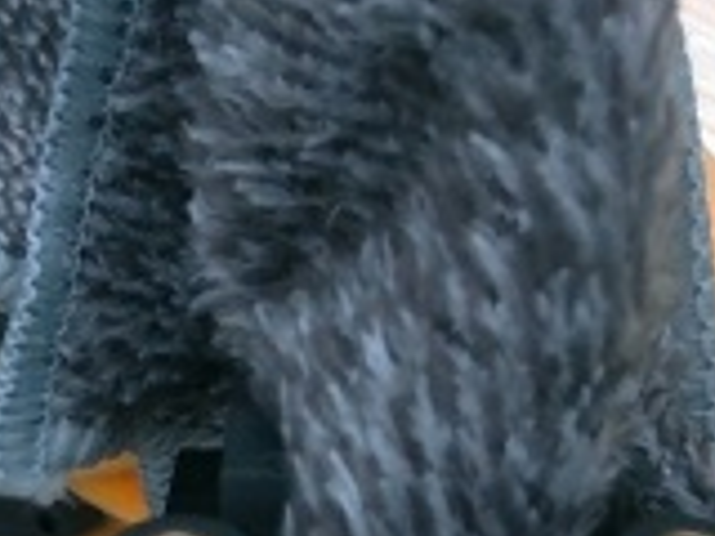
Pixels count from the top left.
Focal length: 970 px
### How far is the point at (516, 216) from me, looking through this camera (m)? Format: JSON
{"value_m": 0.069}

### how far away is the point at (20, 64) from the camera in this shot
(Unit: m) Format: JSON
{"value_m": 0.091}

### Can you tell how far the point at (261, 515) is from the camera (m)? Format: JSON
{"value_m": 0.078}

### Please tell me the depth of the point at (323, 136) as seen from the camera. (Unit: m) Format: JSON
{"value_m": 0.075}

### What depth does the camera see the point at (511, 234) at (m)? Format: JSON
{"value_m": 0.069}

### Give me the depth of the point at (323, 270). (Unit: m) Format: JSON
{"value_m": 0.078}

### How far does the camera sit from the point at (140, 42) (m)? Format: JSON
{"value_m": 0.083}

